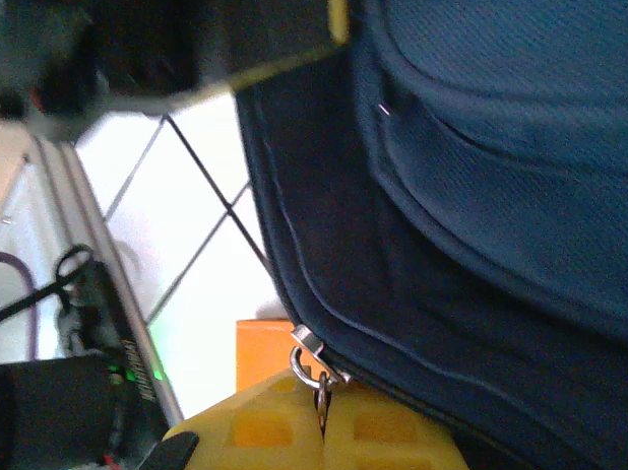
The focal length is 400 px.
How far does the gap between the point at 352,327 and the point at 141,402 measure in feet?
0.651

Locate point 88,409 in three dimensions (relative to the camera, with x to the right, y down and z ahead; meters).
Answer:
(-0.123, 0.096, 0.216)

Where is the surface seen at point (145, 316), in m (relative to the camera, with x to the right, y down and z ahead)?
(-0.108, 0.052, 0.255)

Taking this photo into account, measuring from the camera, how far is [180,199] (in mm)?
249

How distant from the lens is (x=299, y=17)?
0.095 m

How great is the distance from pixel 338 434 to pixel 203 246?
18.2 centimetres

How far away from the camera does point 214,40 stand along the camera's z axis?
0.087 m

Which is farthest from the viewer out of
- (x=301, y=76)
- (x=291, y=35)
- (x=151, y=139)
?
(x=151, y=139)

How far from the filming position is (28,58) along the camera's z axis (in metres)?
0.074

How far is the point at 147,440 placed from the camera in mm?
225

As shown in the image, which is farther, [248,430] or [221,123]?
[221,123]

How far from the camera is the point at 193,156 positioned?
0.812 ft

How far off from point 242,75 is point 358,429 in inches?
2.96

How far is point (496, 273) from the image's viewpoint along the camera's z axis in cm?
11.4

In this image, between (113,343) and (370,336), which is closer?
(370,336)

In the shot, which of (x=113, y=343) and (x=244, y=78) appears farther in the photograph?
(x=113, y=343)

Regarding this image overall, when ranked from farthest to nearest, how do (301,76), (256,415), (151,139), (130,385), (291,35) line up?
1. (151,139)
2. (130,385)
3. (301,76)
4. (291,35)
5. (256,415)

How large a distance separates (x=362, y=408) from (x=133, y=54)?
8.2 centimetres

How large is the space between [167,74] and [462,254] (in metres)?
0.091

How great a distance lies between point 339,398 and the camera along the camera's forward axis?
0.074 meters

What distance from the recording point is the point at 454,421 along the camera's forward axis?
0.064 meters

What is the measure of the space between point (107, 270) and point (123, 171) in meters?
0.075

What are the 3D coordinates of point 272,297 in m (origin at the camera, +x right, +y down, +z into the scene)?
(-0.020, 0.030, 0.193)
